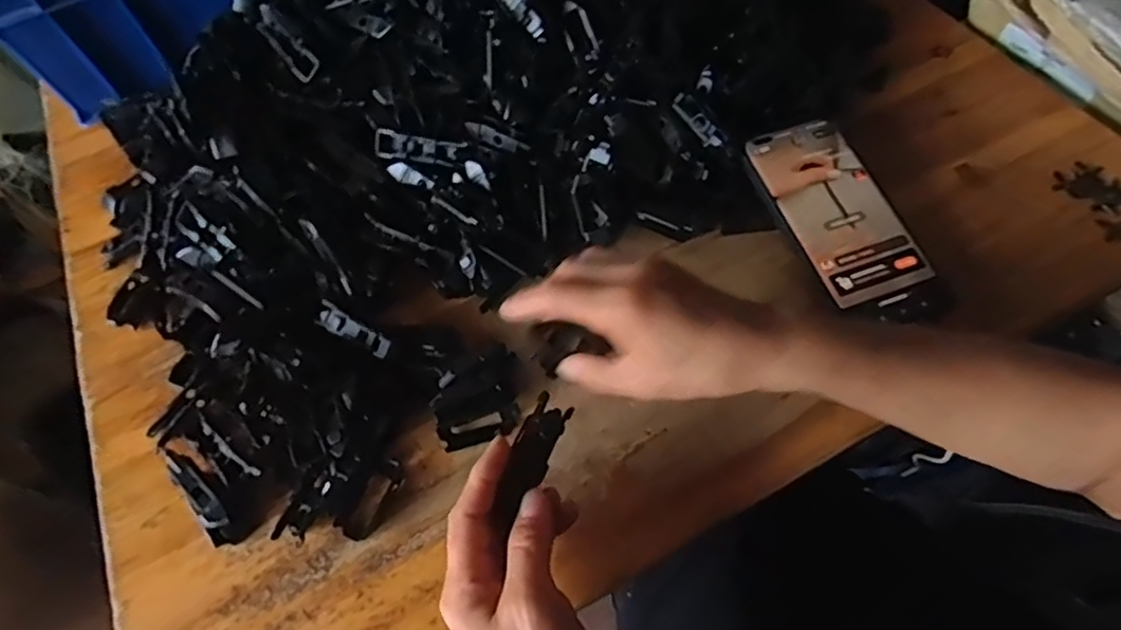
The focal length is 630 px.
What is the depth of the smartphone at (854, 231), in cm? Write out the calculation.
Opposite edges: (777, 130), (906, 320)
Actual size across the line of sight ≈ 15.4 cm
Size in pixels = √((906 − 777)² + (320 − 130)²) = 230 px
Depth = focal length × actual size / size in pixels = 630 × 15.4 / 230 = 42.2 cm
